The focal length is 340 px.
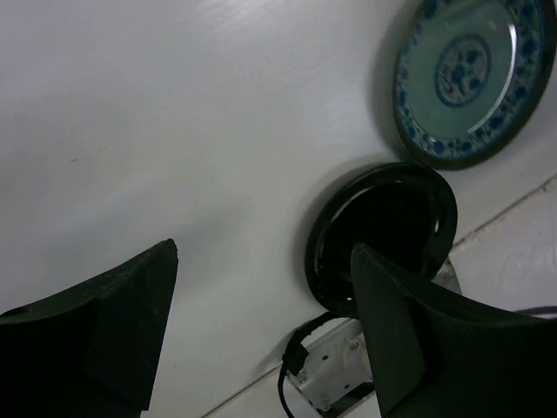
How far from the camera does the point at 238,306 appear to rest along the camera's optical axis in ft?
0.953

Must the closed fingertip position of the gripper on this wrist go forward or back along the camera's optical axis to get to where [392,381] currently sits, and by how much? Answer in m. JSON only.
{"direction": "back", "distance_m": 0.051}

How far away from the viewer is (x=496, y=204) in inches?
13.47

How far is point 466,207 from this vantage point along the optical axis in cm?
33.1

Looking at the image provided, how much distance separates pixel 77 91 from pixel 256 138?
11.1 centimetres

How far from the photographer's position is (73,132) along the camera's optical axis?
0.202 m

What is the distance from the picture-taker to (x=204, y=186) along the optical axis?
0.789 feet

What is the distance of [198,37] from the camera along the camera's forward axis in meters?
0.203

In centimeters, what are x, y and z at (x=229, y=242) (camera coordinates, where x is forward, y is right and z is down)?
(26.4, -4.1, 2.6)

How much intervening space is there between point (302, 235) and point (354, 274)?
13.9 cm

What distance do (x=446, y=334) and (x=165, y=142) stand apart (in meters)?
0.200

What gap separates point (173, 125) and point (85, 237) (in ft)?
0.316

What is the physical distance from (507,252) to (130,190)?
38.1cm

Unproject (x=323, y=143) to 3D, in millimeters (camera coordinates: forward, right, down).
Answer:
(256, 31, -50)

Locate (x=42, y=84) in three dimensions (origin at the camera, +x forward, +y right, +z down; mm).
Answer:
(188, -134, -70)

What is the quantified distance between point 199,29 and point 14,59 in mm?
100

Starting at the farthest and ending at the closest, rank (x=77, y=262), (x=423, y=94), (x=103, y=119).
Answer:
1. (x=423, y=94)
2. (x=77, y=262)
3. (x=103, y=119)

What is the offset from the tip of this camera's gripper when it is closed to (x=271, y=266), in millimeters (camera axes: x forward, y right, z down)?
(136, -2, 29)

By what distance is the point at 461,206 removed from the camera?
1.077 feet

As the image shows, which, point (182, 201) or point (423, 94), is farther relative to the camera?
point (423, 94)

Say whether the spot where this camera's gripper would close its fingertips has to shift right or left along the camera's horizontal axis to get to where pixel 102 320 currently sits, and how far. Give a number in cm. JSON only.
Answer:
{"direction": "left", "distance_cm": 3.8}

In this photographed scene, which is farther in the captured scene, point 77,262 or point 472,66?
point 472,66

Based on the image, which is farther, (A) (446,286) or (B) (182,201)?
(A) (446,286)

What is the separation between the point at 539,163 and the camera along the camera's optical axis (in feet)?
1.110

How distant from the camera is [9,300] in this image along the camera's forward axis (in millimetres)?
229

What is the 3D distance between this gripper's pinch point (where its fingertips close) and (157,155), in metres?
0.117

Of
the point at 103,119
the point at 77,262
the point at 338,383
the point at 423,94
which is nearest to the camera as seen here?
the point at 103,119
